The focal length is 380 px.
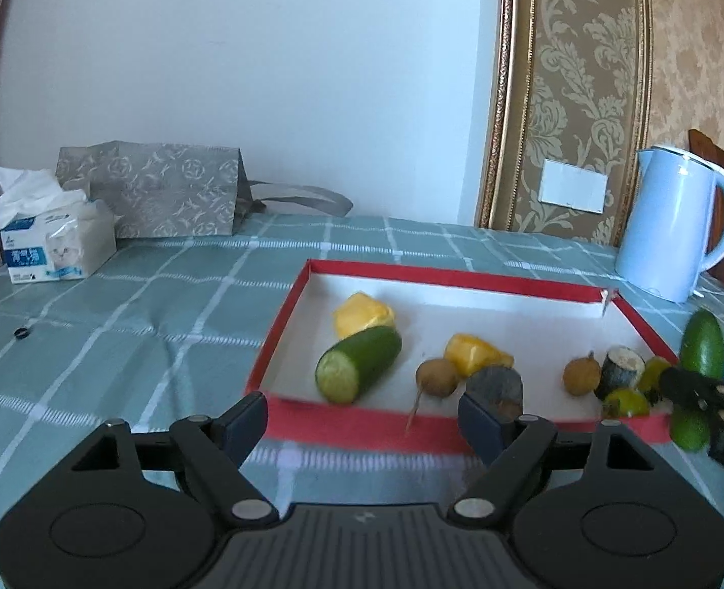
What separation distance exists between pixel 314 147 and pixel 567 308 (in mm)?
569

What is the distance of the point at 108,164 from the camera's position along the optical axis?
408mm

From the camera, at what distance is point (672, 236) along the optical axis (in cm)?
42.7

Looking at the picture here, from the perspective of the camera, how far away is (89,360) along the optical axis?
0.745 ft

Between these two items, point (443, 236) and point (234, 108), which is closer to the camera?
point (443, 236)

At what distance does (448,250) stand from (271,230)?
0.246 m

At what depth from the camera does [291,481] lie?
17.2 cm

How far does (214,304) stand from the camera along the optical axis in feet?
1.054

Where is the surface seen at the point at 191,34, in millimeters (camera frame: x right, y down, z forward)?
(-351, -540, 589)

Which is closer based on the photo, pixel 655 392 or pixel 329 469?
pixel 329 469

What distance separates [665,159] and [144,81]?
3.201ft

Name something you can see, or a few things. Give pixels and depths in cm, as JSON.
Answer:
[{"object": "checked green table", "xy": [113, 334], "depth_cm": 26.0}, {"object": "grey patterned bag", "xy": [159, 193], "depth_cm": 44.2}, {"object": "short grey-barked stub", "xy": [619, 370], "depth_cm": 21.9}, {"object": "stem", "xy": [413, 412], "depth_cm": 17.4}, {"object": "pale blue kettle", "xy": [676, 228], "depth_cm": 42.1}, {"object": "tissue pack", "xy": [53, 242], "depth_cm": 31.1}]

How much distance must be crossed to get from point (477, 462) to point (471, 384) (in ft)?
0.148

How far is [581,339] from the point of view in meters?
0.311

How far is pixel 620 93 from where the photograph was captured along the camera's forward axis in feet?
1.962

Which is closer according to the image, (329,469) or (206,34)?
(329,469)

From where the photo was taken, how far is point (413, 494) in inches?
6.66

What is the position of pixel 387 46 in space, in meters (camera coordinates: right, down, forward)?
(0.049, -0.491, 0.636)
